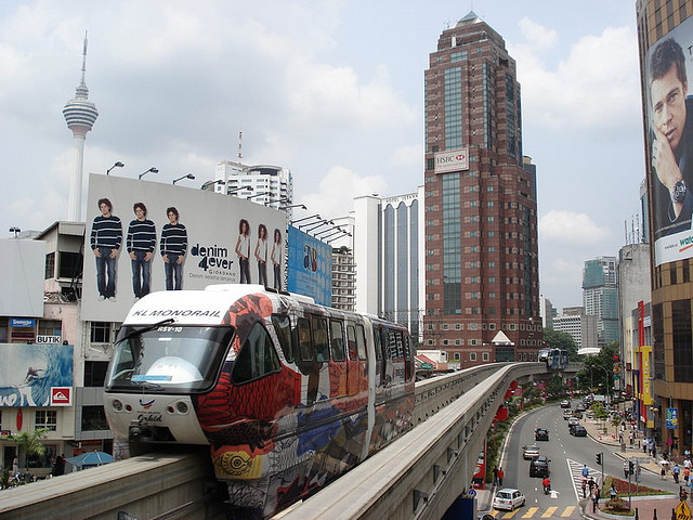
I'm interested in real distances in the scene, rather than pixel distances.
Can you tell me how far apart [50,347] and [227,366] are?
3357 centimetres

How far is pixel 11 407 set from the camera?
3803 centimetres

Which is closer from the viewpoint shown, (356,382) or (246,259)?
(356,382)

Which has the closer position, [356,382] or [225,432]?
[225,432]

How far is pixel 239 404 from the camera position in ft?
32.4

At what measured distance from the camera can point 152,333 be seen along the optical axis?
10.5 meters

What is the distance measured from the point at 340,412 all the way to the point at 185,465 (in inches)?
209

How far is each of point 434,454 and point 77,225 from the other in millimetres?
37899

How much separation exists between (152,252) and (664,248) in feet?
135

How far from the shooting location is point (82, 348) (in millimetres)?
41469

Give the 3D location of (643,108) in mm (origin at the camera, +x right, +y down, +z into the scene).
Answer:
(27987, -14223, 62812)

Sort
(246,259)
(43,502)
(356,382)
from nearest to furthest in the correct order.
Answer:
1. (43,502)
2. (356,382)
3. (246,259)

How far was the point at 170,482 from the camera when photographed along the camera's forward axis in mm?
9266

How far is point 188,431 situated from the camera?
9758mm

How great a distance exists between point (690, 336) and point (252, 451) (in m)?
51.1

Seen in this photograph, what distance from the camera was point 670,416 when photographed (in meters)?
52.7

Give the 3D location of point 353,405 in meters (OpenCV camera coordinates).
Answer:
(0.17, 3.45, 15.78)

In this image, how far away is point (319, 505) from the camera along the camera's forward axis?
28.0 feet

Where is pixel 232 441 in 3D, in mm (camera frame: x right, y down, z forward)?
(-1695, 2691, 9898)

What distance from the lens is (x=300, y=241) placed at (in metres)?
62.0

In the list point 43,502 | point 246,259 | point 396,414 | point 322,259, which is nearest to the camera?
point 43,502

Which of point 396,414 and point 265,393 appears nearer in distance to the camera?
point 265,393

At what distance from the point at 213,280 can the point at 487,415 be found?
23.1 m
